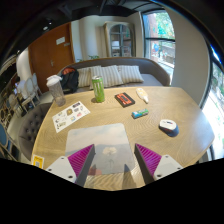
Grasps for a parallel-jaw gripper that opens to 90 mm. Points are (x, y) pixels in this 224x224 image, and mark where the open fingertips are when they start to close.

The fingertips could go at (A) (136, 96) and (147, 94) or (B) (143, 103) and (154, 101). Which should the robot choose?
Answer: A

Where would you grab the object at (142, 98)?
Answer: [[137, 96], [148, 95]]

